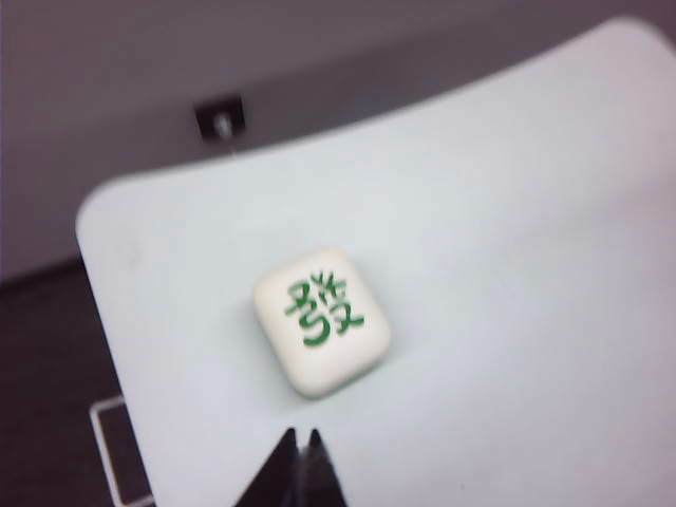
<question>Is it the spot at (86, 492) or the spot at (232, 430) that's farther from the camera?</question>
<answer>The spot at (86, 492).</answer>
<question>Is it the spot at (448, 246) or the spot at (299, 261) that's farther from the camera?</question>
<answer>The spot at (448, 246).</answer>
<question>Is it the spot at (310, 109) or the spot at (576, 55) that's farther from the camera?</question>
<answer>The spot at (310, 109).</answer>
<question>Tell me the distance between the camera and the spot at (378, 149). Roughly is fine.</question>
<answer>0.51 m.</answer>
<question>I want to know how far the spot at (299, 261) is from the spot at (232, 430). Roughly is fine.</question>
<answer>0.14 m.</answer>
